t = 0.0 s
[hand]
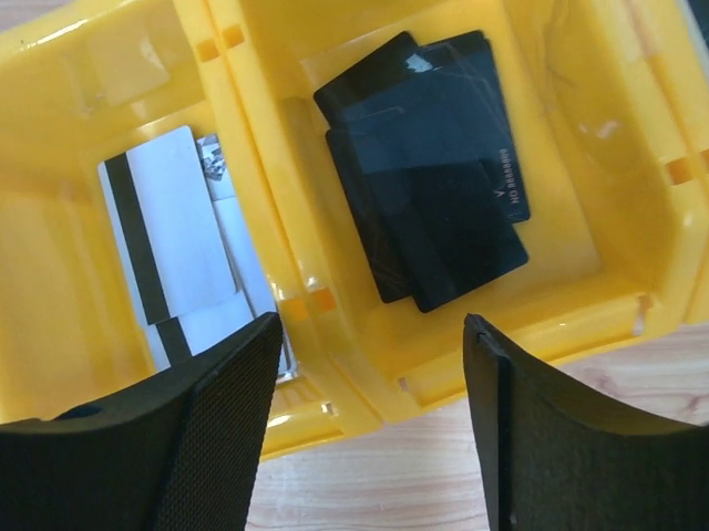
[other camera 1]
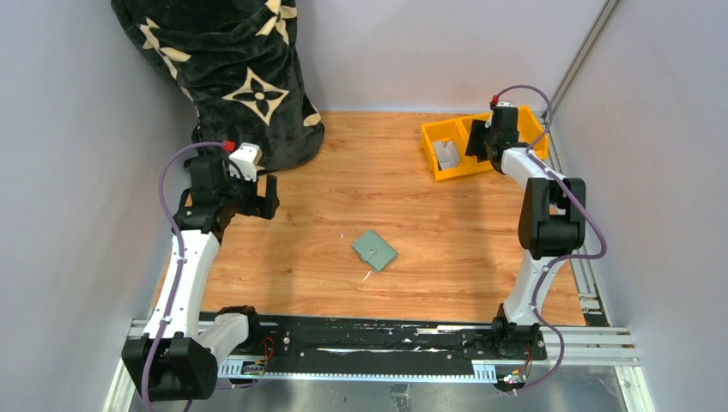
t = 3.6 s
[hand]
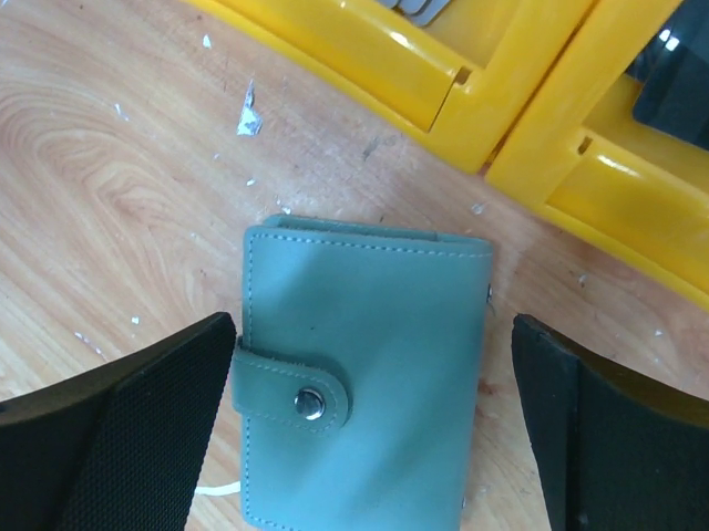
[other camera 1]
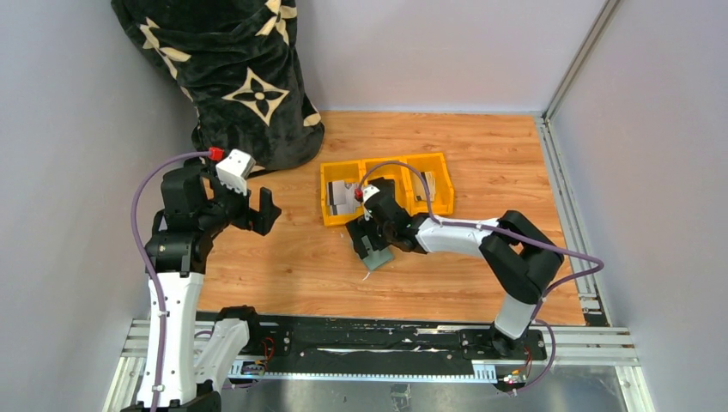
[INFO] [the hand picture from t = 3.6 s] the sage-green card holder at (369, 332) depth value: 13.8 cm
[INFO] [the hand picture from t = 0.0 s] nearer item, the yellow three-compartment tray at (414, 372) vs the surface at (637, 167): The surface at (637, 167)
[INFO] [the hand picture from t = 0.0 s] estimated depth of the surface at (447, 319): 21.2 cm
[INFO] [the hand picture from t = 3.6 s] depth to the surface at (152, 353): 11.1 cm
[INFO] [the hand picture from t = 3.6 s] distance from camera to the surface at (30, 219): 18.6 cm
